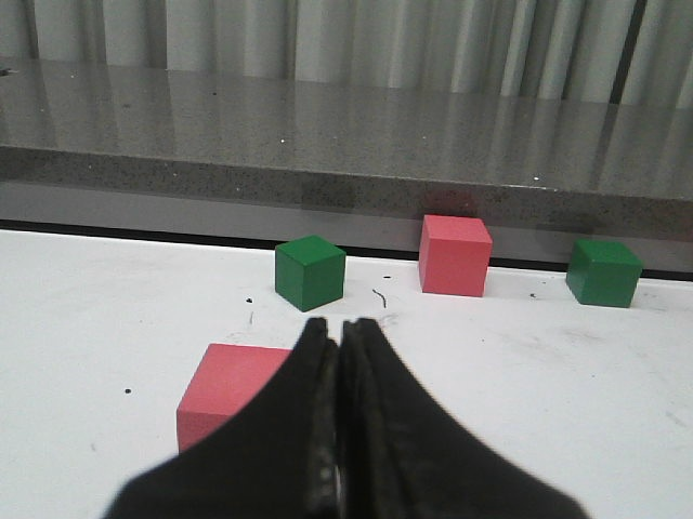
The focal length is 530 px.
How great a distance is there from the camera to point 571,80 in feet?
3.730

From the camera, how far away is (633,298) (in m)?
0.541

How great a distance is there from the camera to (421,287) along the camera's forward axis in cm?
53.1

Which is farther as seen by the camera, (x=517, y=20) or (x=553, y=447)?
(x=517, y=20)

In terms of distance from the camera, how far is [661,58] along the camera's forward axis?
42.92 inches

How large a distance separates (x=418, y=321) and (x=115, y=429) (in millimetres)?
255

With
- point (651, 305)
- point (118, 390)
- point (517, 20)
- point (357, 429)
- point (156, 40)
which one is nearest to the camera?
point (357, 429)

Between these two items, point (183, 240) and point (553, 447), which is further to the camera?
point (183, 240)

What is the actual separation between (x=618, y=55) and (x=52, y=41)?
46.11 inches

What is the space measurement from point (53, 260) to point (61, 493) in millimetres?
303

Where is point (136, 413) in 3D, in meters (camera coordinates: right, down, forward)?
(-0.139, 0.118, 0.354)

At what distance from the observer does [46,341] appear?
1.371 ft

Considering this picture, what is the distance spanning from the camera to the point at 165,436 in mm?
337

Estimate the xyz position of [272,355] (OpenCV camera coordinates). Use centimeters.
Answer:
(-4.6, 7.3, 32.3)

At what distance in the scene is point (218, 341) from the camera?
1.417 ft

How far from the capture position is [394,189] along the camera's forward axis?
0.558m

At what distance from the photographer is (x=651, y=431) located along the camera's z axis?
369mm

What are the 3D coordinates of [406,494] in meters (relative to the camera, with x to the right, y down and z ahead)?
(0.007, 0.030, 0.061)

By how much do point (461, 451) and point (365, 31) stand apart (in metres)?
1.134

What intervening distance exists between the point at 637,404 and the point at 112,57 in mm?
1136

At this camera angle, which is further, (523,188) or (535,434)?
(523,188)

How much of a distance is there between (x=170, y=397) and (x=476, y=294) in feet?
0.974

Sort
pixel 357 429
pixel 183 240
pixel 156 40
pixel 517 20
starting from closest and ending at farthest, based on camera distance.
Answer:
1. pixel 357 429
2. pixel 183 240
3. pixel 517 20
4. pixel 156 40
